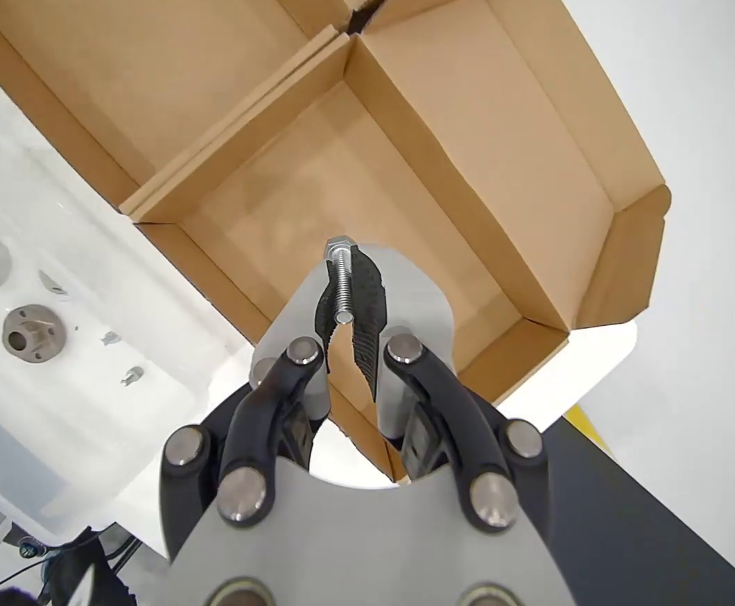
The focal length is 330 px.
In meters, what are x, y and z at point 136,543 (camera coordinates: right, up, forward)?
(-0.704, -0.732, 1.029)

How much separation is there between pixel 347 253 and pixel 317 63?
0.18m

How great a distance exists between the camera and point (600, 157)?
363 millimetres

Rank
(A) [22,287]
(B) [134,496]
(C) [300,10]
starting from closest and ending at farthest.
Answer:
(C) [300,10]
(A) [22,287]
(B) [134,496]

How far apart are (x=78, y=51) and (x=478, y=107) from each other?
350mm

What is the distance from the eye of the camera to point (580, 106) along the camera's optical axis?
34.3 centimetres

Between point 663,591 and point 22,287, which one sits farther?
point 663,591

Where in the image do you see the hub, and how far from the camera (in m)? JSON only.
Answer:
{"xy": [30, 331], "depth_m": 0.288}

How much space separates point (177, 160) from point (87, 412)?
0.28 m

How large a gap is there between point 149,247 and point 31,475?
0.876 ft

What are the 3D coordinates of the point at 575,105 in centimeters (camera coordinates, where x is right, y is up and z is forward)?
(23.5, 22.3, 34.3)

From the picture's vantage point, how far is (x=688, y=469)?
4.729ft

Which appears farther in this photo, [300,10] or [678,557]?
[678,557]

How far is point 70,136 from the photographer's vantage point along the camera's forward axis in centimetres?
24.0

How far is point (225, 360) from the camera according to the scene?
34.0cm

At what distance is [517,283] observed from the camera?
31.7 cm

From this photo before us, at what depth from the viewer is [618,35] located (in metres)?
0.45

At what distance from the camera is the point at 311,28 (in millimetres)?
258

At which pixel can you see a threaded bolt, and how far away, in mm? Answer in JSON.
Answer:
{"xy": [340, 278], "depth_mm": 128}
